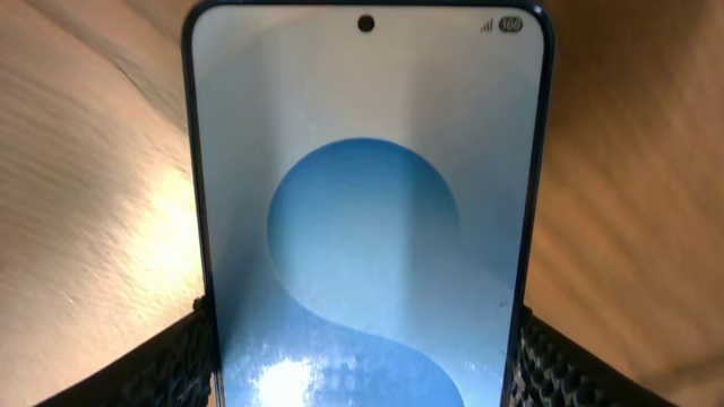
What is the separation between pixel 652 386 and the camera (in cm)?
26.6

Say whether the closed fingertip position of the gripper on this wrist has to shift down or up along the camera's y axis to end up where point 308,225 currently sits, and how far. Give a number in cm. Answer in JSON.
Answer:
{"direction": "up", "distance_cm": 2.9}

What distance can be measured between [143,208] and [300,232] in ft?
0.225

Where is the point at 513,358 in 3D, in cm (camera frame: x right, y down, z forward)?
(3.5, 3.7, 8.7)

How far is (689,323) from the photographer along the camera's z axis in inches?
8.81

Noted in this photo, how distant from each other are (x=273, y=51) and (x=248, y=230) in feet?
0.123

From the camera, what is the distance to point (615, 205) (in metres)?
0.154

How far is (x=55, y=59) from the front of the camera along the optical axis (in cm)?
9.1

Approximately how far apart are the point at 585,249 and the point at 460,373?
11.3 centimetres

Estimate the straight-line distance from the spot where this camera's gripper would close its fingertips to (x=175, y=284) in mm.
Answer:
81

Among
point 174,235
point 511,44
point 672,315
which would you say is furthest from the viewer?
point 672,315

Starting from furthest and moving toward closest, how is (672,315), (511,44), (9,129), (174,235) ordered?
(672,315) > (174,235) > (9,129) > (511,44)

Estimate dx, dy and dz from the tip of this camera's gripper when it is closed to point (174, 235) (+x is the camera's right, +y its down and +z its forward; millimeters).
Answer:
(-64, -23, 30)

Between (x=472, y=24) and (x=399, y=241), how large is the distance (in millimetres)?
46

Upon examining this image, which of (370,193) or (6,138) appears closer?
(370,193)

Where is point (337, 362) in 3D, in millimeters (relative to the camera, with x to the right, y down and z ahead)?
(-6, 38, 88)

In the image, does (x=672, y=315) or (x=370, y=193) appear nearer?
(x=370, y=193)

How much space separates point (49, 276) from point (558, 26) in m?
0.184

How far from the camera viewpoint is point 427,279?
8.3 cm

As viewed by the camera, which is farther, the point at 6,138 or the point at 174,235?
the point at 174,235

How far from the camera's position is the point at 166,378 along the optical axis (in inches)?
2.91

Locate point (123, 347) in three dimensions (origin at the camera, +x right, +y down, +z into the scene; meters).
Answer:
(-0.100, 0.060, 0.151)

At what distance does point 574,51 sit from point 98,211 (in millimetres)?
157

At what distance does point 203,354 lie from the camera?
0.087m

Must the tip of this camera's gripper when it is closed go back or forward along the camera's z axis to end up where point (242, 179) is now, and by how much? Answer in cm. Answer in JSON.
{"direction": "back", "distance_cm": 1.7}

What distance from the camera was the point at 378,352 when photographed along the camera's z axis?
8.7cm

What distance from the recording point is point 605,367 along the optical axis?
65 mm
